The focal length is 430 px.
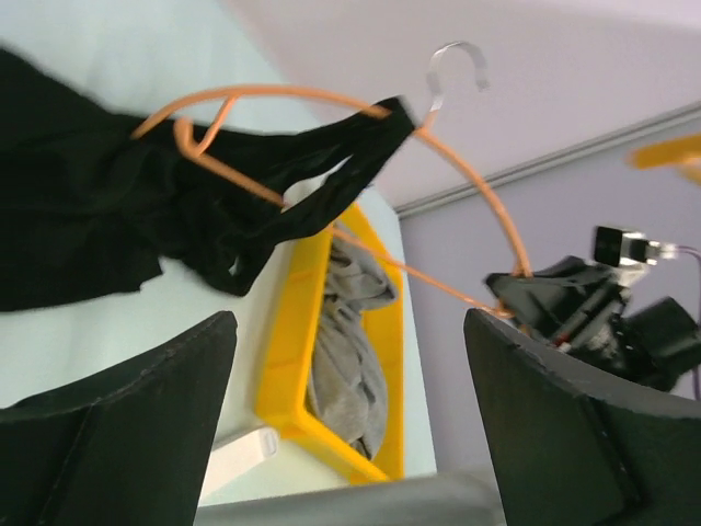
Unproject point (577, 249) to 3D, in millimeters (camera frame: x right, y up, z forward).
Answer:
(482, 37, 918)

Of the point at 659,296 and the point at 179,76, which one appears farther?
the point at 659,296

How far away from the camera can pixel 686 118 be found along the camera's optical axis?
911 mm

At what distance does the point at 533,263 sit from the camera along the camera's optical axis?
3.115 ft

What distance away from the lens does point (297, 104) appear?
740 millimetres

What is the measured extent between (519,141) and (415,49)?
1.200 ft

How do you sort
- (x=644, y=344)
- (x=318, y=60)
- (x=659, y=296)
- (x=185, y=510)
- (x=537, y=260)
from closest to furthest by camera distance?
(x=185, y=510), (x=644, y=344), (x=318, y=60), (x=659, y=296), (x=537, y=260)

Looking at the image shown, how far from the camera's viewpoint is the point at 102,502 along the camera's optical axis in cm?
7.2

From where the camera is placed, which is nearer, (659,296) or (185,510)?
(185,510)

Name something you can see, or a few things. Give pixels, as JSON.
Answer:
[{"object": "hanger", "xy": [460, 164]}]

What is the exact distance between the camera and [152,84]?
16.69 inches

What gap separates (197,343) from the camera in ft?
0.370

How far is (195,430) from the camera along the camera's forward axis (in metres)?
0.111

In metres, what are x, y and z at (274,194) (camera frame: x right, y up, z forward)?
(-0.071, 0.064, 0.382)

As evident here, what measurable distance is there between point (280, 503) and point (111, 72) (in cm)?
38.7

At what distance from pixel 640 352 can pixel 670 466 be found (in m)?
0.460

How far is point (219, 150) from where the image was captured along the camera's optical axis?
1.208ft

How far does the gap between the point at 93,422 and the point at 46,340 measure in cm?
25.4
